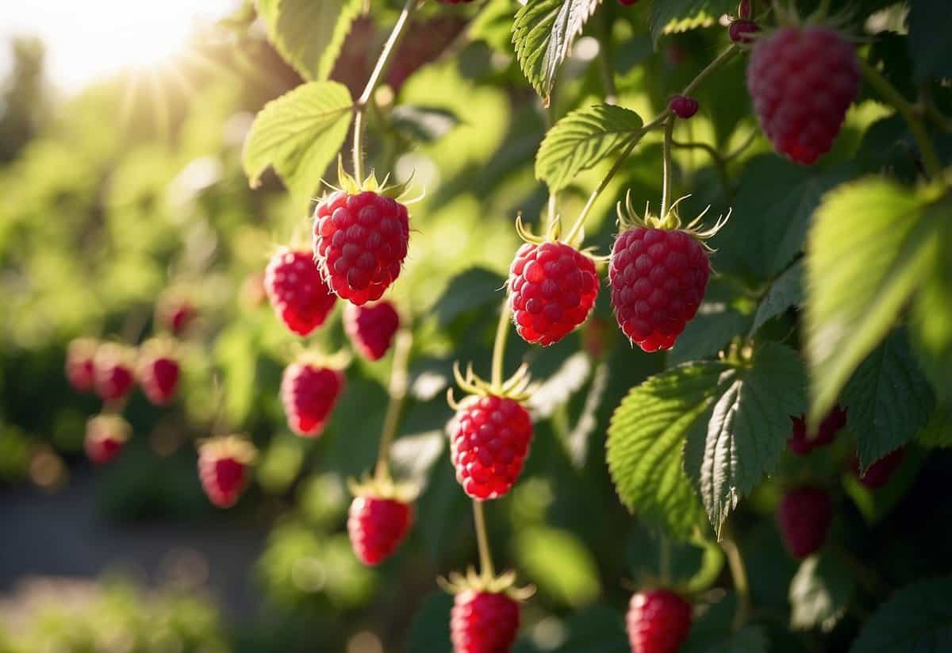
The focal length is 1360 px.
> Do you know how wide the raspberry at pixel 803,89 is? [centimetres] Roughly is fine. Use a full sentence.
The span of the raspberry at pixel 803,89 from edge to edge is 2 centimetres.
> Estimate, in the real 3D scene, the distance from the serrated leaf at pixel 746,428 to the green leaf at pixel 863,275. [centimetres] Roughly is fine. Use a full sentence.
Measured in 3D, the distance from the serrated leaf at pixel 746,428 to the green leaf at pixel 863,275 is 10 centimetres.
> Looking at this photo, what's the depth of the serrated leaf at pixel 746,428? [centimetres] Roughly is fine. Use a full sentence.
The estimated depth of the serrated leaf at pixel 746,428 from the camera is 29 centimetres.
